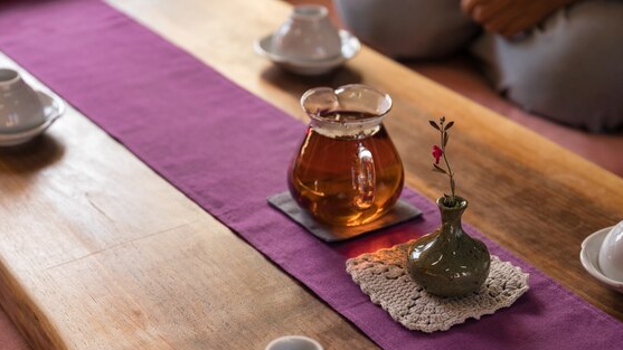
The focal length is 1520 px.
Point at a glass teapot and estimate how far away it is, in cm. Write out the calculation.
Position in the image: (346, 157)
Edges: (346, 225), (347, 85)
Size in pixels = √((347 − 346)² + (225 − 85)²) = 140 px
True size ≈ 11.4 cm
Distance = focal length × true size / size in pixels = 1520 × 11.4 / 140 = 123.8 cm
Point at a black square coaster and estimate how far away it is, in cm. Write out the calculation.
Position in the image: (341, 230)
Edges: (268, 202), (421, 215)
Size in pixels = √((421 − 268)² + (215 − 202)²) = 154 px
True size ≈ 12.9 cm
Distance = focal length × true size / size in pixels = 1520 × 12.9 / 154 = 127.3 cm
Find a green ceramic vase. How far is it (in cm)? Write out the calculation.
Position in the image: (449, 256)
Edges: (446, 198), (449, 296)
Size in pixels = √((449 − 446)² + (296 − 198)²) = 98 px
True size ≈ 7.5 cm
Distance = focal length × true size / size in pixels = 1520 × 7.5 / 98 = 116.3 cm
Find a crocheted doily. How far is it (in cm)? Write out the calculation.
Position in the image: (424, 304)
Edges: (348, 273), (518, 298)
Size in pixels = √((518 − 348)² + (298 − 273)²) = 172 px
True size ≈ 13.3 cm
Distance = focal length × true size / size in pixels = 1520 × 13.3 / 172 = 117.5 cm
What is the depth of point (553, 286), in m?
1.198
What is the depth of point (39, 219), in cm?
129.6
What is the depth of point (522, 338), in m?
1.130
